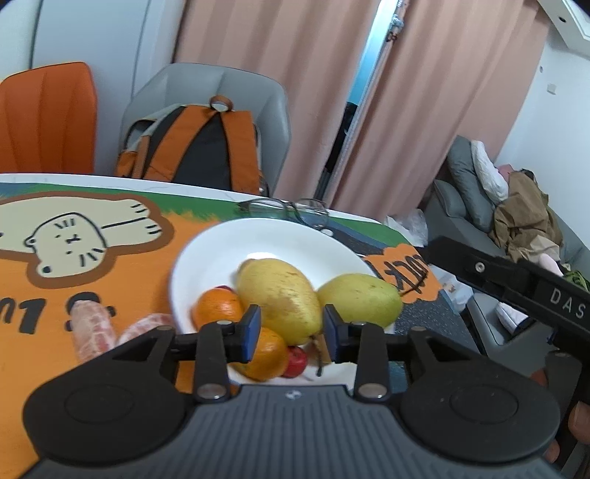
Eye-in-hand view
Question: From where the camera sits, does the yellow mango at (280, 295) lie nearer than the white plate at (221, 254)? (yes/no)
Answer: Yes

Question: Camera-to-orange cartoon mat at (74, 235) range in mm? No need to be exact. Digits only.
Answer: 247

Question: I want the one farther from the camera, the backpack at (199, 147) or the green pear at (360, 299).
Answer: backpack

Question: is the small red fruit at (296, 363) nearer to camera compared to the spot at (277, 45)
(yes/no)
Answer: Yes

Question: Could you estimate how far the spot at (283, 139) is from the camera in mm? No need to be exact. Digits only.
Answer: 668

